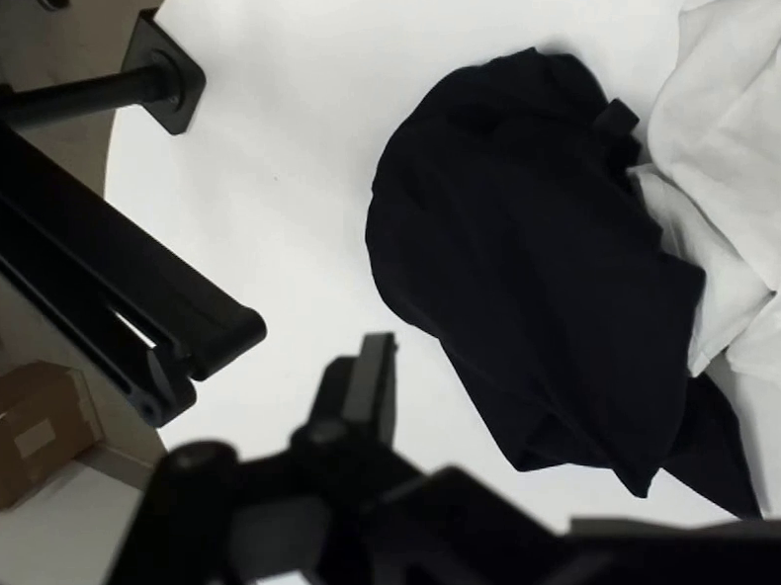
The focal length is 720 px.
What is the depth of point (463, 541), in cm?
8.6
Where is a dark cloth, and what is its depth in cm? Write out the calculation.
Pixel: (534, 266)
Edge pixels: (450, 74), (635, 496)
Apparent size = sqrt((635 - 450)**2 + (496 - 74)**2) = 461 px
True size ~ 31.2 cm
Distance = focal length * true size / apparent size = 720 * 31.2 / 461 = 48.7 cm
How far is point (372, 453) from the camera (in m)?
0.11
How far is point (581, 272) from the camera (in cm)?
43.7
